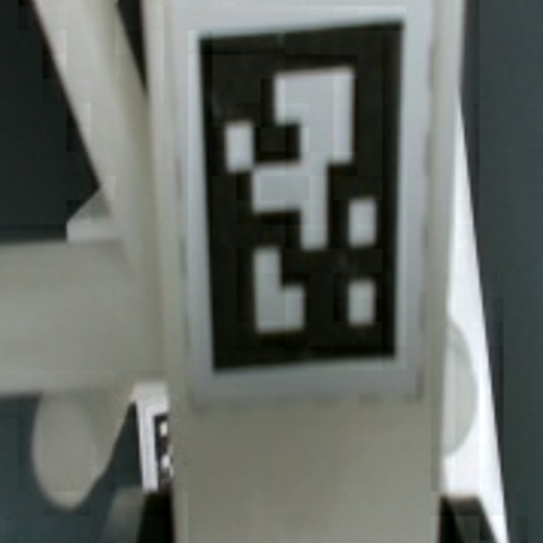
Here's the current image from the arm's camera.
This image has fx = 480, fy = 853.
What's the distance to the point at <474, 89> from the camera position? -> About 19.6 centimetres
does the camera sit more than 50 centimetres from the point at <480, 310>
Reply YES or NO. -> NO
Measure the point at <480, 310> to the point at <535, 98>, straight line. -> About 5.4 centimetres
